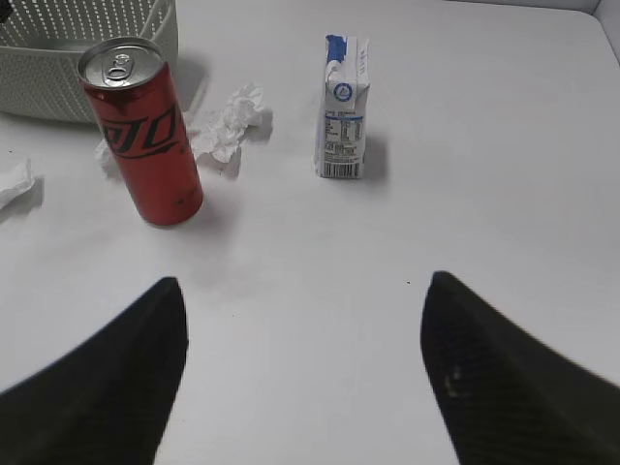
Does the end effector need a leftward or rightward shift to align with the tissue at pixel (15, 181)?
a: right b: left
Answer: b
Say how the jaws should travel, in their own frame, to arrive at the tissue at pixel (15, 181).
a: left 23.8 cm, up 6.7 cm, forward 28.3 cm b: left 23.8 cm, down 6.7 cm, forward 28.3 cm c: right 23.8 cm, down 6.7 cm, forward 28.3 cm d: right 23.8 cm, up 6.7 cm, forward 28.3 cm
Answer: b
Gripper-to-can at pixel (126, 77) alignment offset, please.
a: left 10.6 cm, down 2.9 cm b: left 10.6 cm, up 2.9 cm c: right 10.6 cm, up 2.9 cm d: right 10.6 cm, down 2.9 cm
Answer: b
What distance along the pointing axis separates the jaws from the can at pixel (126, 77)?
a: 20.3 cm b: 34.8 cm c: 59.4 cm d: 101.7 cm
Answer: a
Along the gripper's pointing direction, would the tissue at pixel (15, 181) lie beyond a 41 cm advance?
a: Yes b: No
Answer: b
